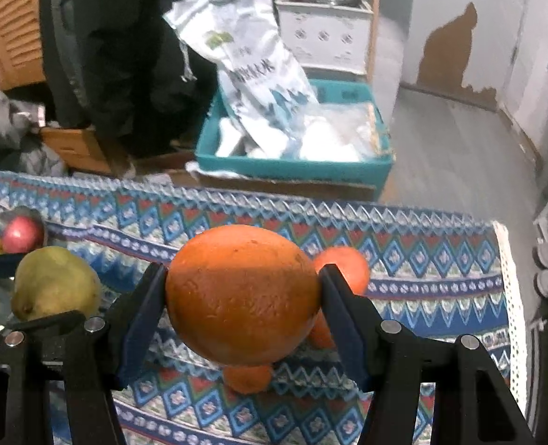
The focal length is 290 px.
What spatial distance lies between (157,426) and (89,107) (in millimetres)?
620

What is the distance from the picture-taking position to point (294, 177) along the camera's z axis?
49.6cm

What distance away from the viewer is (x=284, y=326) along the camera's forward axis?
9.4 centimetres

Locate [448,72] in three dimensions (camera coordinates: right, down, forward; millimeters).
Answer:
(975, -772, 1206)

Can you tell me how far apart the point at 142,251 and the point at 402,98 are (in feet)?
4.661

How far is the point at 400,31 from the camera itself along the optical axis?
76.7 centimetres

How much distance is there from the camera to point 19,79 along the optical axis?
0.599m

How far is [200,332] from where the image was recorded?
0.093m

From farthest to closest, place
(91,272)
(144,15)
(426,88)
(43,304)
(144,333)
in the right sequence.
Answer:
(426,88)
(144,15)
(91,272)
(43,304)
(144,333)

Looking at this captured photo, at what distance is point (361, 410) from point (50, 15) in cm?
89.9

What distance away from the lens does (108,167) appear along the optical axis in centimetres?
86.8

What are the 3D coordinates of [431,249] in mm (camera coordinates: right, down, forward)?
(208, 39, 343)

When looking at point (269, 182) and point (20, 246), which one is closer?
point (20, 246)

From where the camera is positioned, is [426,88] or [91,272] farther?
[426,88]

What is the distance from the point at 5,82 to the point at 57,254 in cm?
107.0

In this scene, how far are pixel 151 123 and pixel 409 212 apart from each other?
0.626 meters

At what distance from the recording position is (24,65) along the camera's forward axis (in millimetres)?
555

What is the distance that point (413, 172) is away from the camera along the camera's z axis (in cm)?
97.2

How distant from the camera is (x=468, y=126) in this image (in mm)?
1167

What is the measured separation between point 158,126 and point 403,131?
3.227 ft

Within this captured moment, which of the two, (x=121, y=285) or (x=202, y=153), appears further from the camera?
(x=202, y=153)

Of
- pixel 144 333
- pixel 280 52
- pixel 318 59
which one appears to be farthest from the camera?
pixel 318 59

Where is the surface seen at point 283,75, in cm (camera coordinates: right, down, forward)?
(2.4, -30.1, 54.6)
